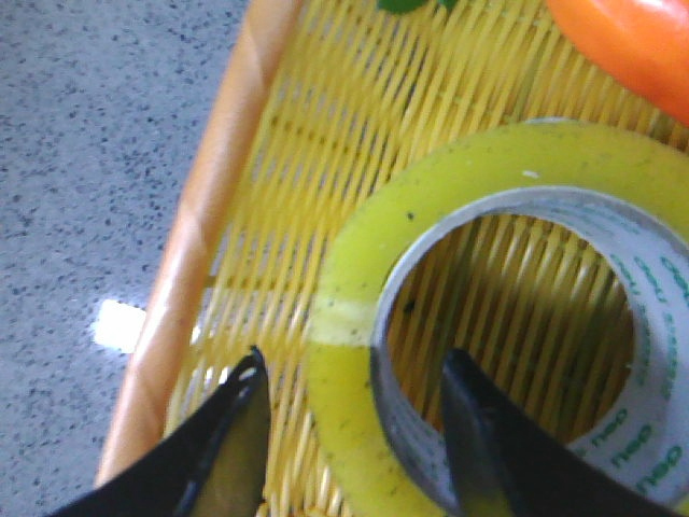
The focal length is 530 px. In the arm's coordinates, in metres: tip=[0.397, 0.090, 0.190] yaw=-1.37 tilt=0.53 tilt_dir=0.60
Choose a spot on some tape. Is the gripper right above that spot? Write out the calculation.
Tape: at (608, 183)
Going straight down, the gripper lands at: (359, 385)
Offset right in the image: about 0.059 m
Offset up in the image: about 0.045 m
Image right, in the arm's axes = (cos(yaw), sin(yaw)) = (cos(-1.37), sin(-1.37)) = (0.199, -0.980)
Image up, in the arm's axes = (-sin(yaw), cos(yaw)) = (0.980, 0.199)
Move = offset right * image right + offset up * image up = 0.059 * (0.199, -0.980) + 0.045 * (0.980, 0.199) = (0.056, -0.049) m
Goal = tip + move = (0.397, 0.090) + (0.056, -0.049) = (0.453, 0.041) m
Length of the move = sqrt(0.056^2 + (-0.049)^2) = 0.074 m
Lined up (within 0.02 m)? 0.074 >= 0.02, so no
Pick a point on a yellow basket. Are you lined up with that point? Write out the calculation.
Yellow basket: at (342, 91)
Going straight down, the gripper lands at: (359, 385)
Offset right in the image: about -0.007 m
Offset up in the image: about 0.084 m
Image right, in the arm's axes = (cos(yaw), sin(yaw)) = (cos(-1.37), sin(-1.37)) = (0.199, -0.980)
Image up, in the arm's axes = (-sin(yaw), cos(yaw)) = (0.980, 0.199)
Move = offset right * image right + offset up * image up = -0.007 * (0.199, -0.980) + 0.084 * (0.980, 0.199) = (0.081, 0.024) m
Goal = tip + move = (0.397, 0.090) + (0.081, 0.024) = (0.478, 0.114) m
Length of the move = sqrt(0.081^2 + 0.024^2) = 0.084 m
Lined up (within 0.02 m)? 0.084 >= 0.02, so no
